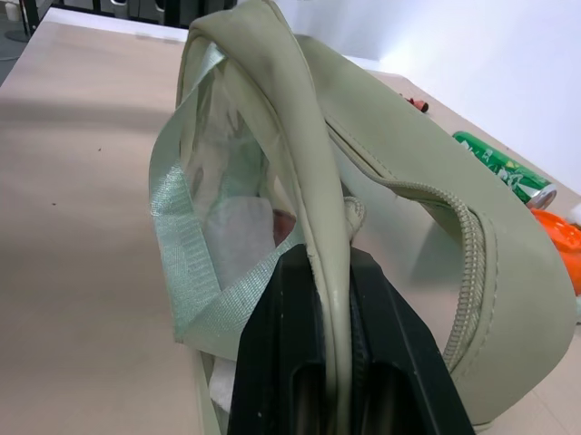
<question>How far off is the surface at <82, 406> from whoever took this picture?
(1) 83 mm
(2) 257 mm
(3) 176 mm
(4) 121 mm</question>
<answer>(3)</answer>
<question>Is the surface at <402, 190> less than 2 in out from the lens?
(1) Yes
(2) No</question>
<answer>(2)</answer>
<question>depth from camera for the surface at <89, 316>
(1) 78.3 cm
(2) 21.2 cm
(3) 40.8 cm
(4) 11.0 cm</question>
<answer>(2)</answer>
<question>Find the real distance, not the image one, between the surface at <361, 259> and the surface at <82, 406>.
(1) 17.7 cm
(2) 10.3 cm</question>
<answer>(1)</answer>
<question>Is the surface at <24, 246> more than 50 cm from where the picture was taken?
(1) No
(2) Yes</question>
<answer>(1)</answer>
